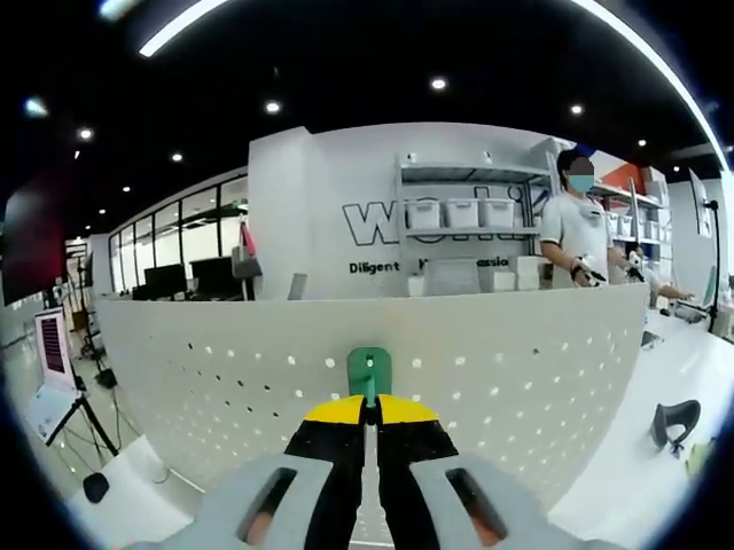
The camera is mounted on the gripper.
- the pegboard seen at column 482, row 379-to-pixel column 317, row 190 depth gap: 238 centimetres
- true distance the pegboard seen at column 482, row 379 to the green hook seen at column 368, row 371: 7 centimetres
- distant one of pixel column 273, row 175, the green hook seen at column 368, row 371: pixel column 273, row 175
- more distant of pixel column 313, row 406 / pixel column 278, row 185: pixel column 278, row 185
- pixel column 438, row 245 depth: 242 centimetres
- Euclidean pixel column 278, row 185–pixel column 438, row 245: 182 centimetres
